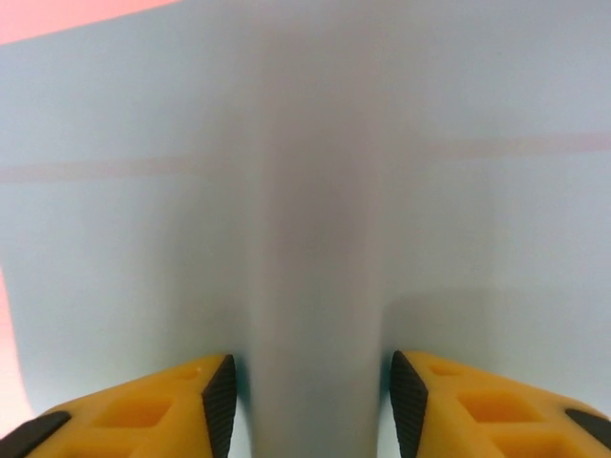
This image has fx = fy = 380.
1. Tell me the distance between the camera and the point at (x=444, y=212).
Depth: 87 millimeters.
2. what depth is the point at (x=70, y=348) at
I'd say 97 millimeters.
3. Kindly provide the distance between the point at (x=260, y=44) and the point at (x=31, y=99).
That's roughly 53 millimeters.
4. I'm checking: the point at (x=264, y=443) further than 47 millimeters from the camera? Return a boolean.
true
5. How far off is the point at (x=554, y=217) from whoever took this picture?
Estimated at 86 millimeters.
6. i need the depth for the point at (x=31, y=99)
Somewhere near 83 millimeters.
